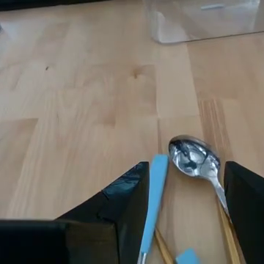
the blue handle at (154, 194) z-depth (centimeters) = 20
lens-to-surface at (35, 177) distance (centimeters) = 24
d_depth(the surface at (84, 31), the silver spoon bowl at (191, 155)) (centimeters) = 19
